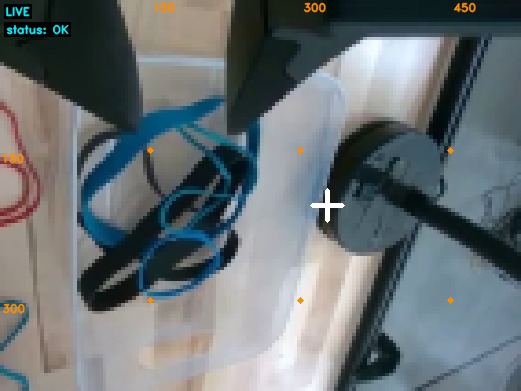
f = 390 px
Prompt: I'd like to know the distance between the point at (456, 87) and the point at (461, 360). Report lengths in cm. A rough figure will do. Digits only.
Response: 385

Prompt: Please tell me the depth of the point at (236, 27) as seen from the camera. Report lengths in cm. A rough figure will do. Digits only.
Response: 8

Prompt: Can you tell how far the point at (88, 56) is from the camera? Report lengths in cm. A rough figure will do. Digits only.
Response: 7

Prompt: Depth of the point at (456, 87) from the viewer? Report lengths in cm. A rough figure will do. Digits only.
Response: 37

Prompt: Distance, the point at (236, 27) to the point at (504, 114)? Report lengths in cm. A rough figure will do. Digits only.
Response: 248

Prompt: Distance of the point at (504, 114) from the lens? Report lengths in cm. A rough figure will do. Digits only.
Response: 218

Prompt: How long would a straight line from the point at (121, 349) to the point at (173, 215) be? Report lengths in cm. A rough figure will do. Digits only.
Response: 15

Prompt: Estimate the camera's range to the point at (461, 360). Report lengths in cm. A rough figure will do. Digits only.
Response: 357

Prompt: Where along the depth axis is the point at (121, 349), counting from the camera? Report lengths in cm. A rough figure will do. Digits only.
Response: 32

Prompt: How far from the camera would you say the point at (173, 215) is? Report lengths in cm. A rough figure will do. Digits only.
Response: 24

